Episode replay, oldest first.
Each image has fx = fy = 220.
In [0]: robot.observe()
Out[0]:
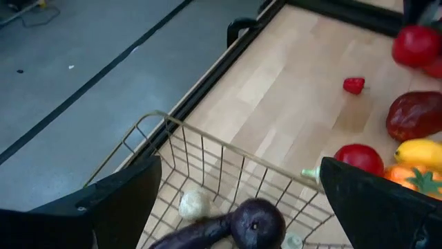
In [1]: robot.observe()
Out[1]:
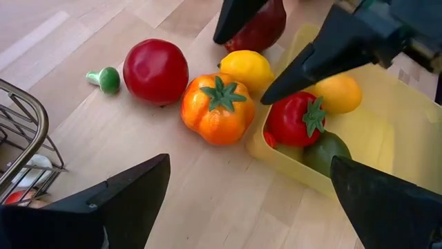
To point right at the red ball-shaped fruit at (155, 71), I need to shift 0.08 m to the left and 0.03 m up.
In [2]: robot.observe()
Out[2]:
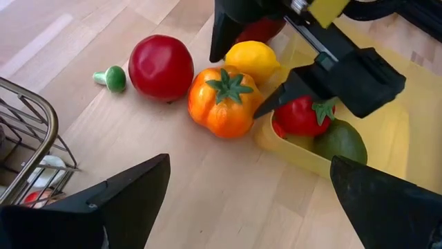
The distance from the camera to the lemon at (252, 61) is 0.26 m.
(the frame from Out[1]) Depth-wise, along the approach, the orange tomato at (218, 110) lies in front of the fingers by 0.12 m.
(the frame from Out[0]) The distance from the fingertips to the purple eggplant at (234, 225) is 0.19 m.
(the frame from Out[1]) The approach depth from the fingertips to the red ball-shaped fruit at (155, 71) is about 0.13 m.
